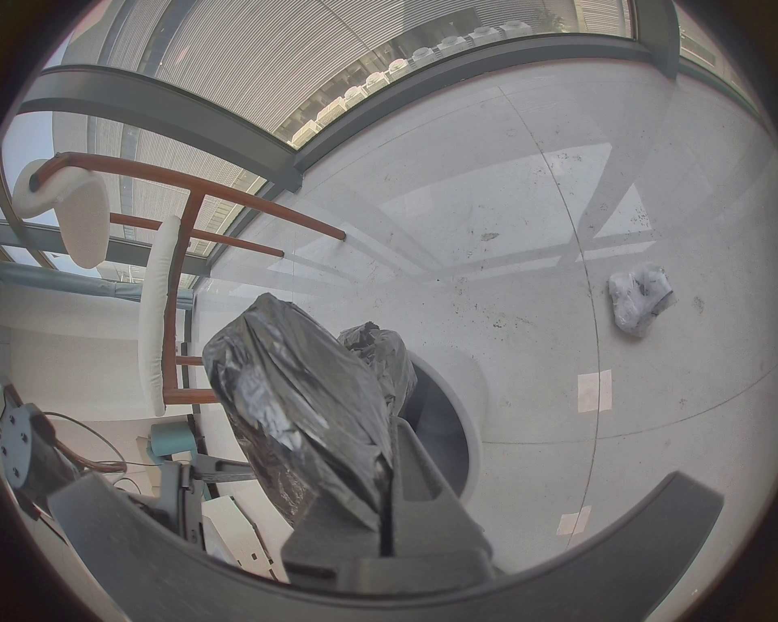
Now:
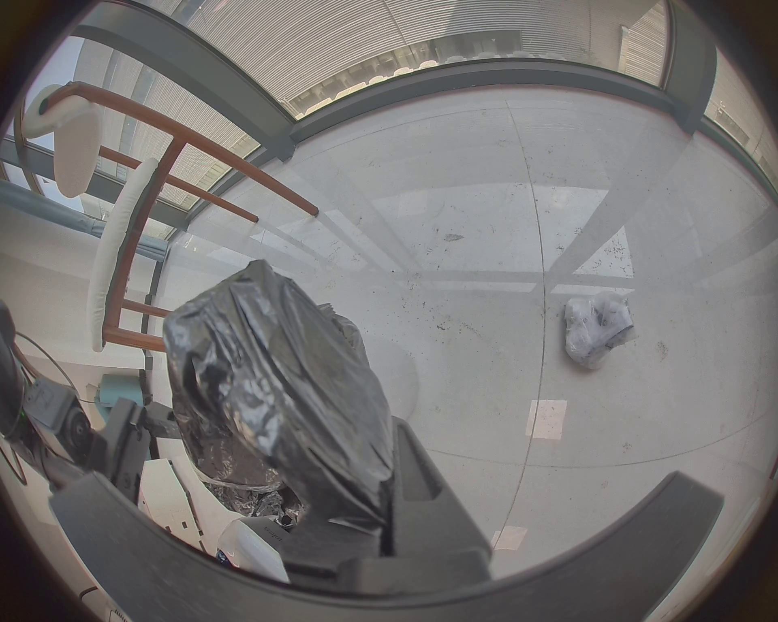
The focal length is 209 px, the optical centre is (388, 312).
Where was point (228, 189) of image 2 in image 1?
[244, 229]
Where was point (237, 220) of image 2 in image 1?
[261, 258]
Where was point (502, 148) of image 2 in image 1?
[512, 137]
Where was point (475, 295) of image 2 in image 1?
[523, 288]
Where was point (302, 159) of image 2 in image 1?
[312, 187]
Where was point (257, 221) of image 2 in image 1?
[283, 256]
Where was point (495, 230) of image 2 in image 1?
[527, 221]
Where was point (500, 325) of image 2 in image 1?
[552, 313]
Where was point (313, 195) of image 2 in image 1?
[335, 220]
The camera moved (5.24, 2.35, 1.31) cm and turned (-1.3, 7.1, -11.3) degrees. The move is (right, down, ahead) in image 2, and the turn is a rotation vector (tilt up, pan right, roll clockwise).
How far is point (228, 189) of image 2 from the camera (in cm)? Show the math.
In image 1: (244, 229)
Lens distortion: too large to triangulate
Depth by eye ≈ 93.7 cm
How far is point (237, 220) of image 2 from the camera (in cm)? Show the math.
In image 1: (261, 258)
Lens distortion: too large to triangulate
Depth by eye ≈ 77.9 cm
